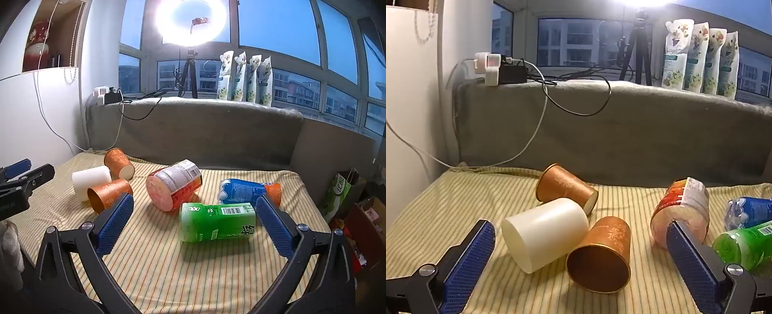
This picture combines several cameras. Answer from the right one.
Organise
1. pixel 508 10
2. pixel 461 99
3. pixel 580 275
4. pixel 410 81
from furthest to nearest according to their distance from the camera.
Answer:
pixel 508 10 → pixel 461 99 → pixel 410 81 → pixel 580 275

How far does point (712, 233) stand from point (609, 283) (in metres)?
0.21

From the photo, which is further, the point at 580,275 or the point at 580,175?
the point at 580,175

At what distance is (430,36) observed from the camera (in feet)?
1.32

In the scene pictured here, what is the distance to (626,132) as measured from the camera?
48.5cm

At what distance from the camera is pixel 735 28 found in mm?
1006

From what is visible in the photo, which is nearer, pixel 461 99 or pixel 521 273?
pixel 521 273

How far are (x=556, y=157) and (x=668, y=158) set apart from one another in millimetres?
254

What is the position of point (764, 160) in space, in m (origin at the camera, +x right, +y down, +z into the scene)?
(0.519, 0.007, 0.487)

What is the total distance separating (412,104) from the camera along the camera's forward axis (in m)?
0.39

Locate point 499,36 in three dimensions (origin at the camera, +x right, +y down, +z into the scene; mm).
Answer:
(-388, -586, 965)

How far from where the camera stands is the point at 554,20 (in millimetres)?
1109

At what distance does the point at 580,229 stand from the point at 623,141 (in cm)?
26.5

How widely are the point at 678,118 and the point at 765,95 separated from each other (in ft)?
4.25

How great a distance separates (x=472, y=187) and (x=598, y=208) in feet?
0.84

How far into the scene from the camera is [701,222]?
0.849 feet

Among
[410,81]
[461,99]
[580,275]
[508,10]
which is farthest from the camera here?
[508,10]

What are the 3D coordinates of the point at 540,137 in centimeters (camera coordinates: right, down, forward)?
(-8.5, -4.2, 49.6)

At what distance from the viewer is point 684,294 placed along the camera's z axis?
0.22 m

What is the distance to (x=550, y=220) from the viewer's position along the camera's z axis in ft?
0.86

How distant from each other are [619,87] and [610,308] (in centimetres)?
40.2

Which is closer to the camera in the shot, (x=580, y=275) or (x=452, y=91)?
(x=580, y=275)

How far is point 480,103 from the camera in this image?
484 millimetres
